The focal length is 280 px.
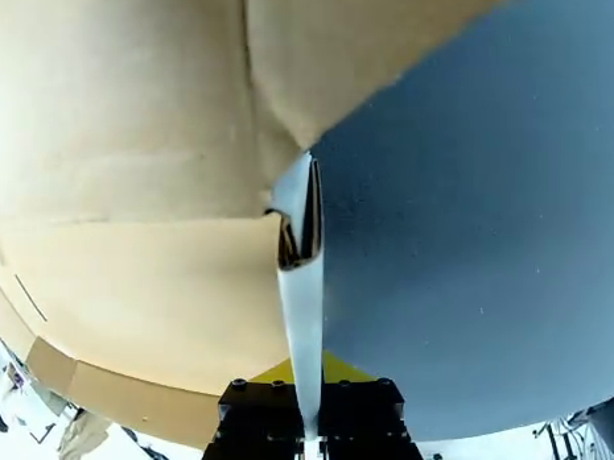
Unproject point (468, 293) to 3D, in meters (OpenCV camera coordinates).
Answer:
(0.095, 0.035, 0.141)

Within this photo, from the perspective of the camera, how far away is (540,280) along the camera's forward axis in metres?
0.125

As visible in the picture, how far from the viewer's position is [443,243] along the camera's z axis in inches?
5.36

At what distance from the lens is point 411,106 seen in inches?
4.69

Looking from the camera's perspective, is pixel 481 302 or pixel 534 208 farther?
pixel 481 302

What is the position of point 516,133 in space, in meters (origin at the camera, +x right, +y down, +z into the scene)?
(0.106, -0.053, 0.107)

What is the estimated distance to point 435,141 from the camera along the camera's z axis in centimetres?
12.1

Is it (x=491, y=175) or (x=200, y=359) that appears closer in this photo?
(x=491, y=175)

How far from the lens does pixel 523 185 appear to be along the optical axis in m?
0.114

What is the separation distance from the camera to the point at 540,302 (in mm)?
129

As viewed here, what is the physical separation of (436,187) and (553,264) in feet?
0.313

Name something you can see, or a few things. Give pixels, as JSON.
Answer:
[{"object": "side wall", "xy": [304, 270]}]

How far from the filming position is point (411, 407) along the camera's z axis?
0.600 feet

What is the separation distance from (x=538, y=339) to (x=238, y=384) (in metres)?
0.201

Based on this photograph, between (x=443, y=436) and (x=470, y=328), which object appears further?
(x=443, y=436)

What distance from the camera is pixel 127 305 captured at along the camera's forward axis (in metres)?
0.137

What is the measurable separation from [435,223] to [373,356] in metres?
0.100

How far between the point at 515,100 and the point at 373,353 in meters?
0.179
